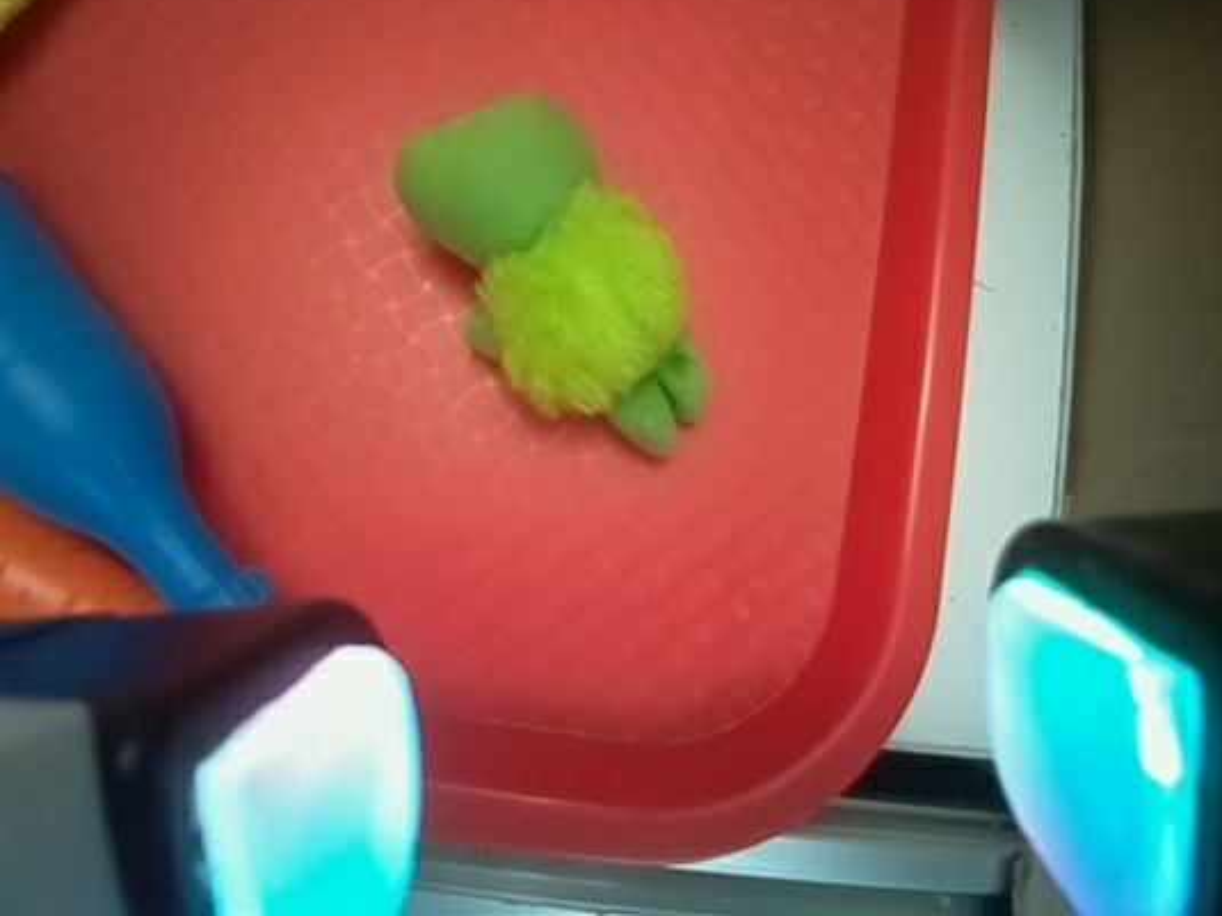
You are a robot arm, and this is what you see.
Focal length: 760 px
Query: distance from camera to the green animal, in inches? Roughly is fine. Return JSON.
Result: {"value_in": 5}
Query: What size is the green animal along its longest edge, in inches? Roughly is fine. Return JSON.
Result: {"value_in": 3}
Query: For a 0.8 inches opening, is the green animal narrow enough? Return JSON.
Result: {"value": false}
